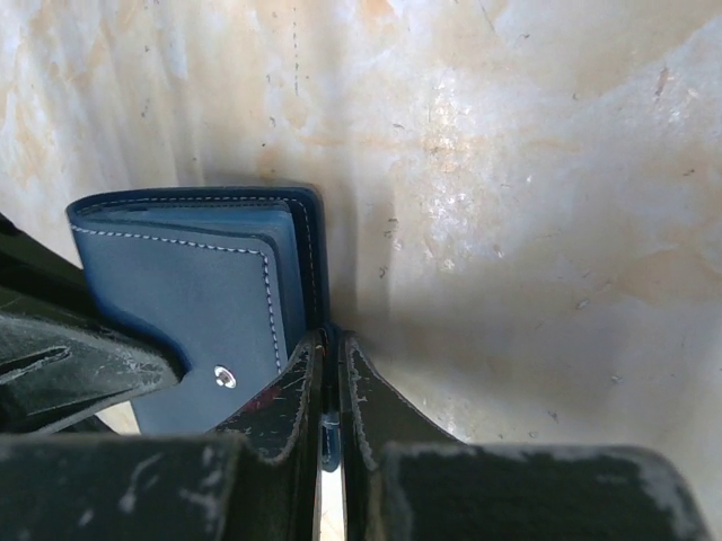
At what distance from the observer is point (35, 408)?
163 millimetres

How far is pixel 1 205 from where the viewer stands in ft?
1.228

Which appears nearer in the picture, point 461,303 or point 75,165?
point 461,303

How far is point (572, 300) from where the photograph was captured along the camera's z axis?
102 millimetres

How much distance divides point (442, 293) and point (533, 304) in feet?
0.075

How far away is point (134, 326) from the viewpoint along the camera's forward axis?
0.516 feet

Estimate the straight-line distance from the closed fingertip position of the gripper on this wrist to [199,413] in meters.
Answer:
0.058

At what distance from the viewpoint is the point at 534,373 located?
0.113 meters

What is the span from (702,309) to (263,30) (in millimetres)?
124

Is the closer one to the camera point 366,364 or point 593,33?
point 593,33

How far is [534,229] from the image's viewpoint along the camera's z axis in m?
0.103

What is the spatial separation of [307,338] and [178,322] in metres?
0.045

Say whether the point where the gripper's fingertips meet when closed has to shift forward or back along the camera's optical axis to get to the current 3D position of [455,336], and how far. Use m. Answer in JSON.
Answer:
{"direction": "back", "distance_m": 0.024}

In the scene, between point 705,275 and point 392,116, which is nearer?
point 705,275

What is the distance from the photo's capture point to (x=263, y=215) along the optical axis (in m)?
0.134

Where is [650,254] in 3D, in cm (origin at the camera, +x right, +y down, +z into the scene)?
(5.3, -0.3, 9.0)

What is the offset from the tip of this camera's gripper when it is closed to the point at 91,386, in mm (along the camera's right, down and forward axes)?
(-82, 17, 10)

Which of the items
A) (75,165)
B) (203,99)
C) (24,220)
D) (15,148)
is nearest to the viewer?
(203,99)

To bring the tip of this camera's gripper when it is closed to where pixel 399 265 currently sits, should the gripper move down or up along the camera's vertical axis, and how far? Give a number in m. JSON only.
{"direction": "up", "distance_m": 0.023}

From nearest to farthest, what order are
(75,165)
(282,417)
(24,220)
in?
1. (282,417)
2. (75,165)
3. (24,220)

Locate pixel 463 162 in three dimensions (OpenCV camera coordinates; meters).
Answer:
(0.022, -0.024, 0.108)

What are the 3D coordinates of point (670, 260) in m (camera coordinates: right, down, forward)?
(0.055, -0.002, 0.088)

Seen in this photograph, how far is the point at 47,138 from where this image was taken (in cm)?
26.5

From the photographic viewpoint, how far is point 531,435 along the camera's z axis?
119mm

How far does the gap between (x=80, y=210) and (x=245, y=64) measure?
2.63 inches

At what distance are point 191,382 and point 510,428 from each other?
10.1 cm

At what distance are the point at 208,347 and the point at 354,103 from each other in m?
0.084
